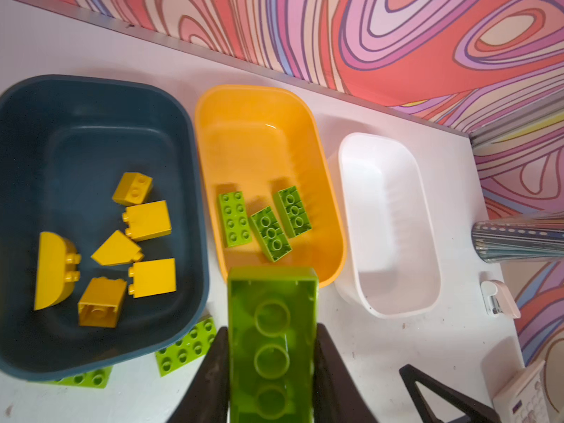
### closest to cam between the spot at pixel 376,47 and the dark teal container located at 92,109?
The dark teal container located at 92,109 sits closer.

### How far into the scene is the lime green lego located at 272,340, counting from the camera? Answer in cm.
It's 8.2 centimetres away.

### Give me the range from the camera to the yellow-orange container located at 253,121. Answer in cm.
I'd estimate 35.2 centimetres.

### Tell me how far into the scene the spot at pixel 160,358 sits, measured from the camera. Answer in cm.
23.3 centimetres from the camera.

